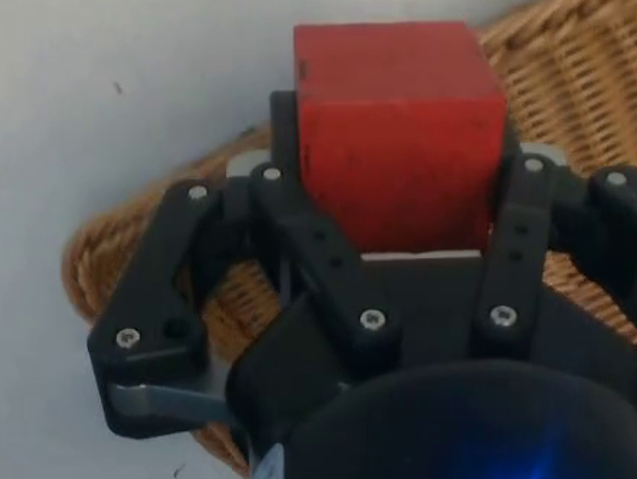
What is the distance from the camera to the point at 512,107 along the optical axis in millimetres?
373

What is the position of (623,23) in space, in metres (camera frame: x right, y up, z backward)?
(0.120, 0.085, -0.354)

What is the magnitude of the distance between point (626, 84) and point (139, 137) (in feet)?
0.682

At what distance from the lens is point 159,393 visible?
15.0cm

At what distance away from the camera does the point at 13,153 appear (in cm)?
39.2

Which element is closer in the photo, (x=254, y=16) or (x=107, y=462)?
(x=254, y=16)

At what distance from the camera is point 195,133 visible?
0.388 metres

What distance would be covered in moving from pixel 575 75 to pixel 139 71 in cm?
18.1

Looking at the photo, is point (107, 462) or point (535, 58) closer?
point (535, 58)

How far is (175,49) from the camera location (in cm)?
36.5

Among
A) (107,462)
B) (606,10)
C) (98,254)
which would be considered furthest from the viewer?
(107,462)

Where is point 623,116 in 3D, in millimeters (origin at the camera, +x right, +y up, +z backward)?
(128, 52, -377)

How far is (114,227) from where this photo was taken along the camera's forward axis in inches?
13.14

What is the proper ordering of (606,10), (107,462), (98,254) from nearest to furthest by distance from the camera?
(606,10) < (98,254) < (107,462)

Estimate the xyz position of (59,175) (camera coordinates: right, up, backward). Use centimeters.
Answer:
(-11.9, 2.9, -39.9)

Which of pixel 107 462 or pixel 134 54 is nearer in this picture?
pixel 134 54

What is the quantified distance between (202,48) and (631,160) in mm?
191

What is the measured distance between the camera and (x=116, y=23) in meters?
0.358

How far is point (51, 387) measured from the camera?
477 millimetres

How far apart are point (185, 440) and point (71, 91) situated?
22.3cm

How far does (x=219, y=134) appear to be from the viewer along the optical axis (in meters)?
0.389

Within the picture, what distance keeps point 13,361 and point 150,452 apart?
98 millimetres
